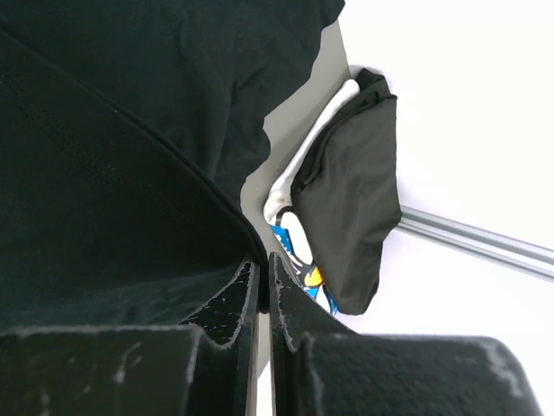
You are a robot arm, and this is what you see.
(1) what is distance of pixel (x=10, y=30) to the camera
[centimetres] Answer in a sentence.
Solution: The depth of pixel (x=10, y=30) is 16.0cm.
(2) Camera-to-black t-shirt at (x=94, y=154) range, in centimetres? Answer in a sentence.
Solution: In camera coordinates, the black t-shirt at (x=94, y=154) has a depth of 19.8cm.
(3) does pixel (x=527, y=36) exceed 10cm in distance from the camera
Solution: Yep
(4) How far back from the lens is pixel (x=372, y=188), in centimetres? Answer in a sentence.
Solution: The picture puts pixel (x=372, y=188) at a depth of 43.5cm.
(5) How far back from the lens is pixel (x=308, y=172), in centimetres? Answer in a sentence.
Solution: The camera sees pixel (x=308, y=172) at a depth of 32.0cm.
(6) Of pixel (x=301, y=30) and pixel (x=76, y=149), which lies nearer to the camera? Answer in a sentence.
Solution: Of pixel (x=301, y=30) and pixel (x=76, y=149), the lower depth value goes to pixel (x=76, y=149).
